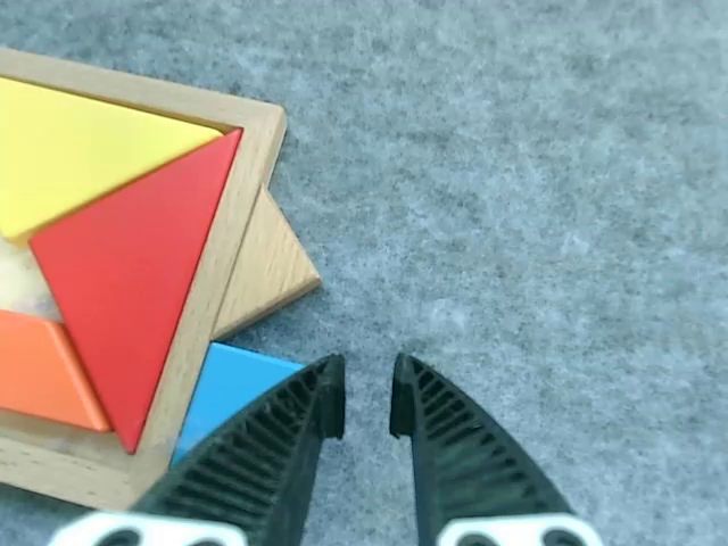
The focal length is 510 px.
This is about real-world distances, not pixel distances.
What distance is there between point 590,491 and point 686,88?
0.427 feet

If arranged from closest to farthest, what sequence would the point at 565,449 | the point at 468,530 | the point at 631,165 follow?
the point at 468,530 < the point at 565,449 < the point at 631,165

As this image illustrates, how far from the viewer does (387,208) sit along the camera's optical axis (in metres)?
0.156

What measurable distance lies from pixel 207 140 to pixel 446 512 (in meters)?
0.121

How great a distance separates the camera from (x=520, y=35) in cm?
17.2

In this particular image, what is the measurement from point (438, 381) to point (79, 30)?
16.6 centimetres

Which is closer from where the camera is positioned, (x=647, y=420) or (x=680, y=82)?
(x=647, y=420)

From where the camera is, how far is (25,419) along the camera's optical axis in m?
0.133

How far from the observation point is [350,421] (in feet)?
0.462

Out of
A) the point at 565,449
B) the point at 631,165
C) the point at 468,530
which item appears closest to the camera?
the point at 468,530

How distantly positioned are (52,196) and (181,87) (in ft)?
0.161

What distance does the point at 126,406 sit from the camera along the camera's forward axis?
132mm

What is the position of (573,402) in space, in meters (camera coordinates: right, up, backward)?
(0.054, -0.036, -0.143)

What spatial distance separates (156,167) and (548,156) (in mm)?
118

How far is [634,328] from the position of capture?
0.148 meters

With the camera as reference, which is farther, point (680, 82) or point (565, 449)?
point (680, 82)

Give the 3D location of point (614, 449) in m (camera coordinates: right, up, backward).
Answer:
(0.064, -0.048, -0.140)

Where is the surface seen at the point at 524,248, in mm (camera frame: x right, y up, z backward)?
(44, 7, -154)

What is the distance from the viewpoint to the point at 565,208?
0.157 m

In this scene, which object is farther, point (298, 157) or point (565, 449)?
point (298, 157)

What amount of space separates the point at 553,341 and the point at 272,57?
127 millimetres

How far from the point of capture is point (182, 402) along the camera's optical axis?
0.133m

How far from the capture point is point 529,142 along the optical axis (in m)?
0.162
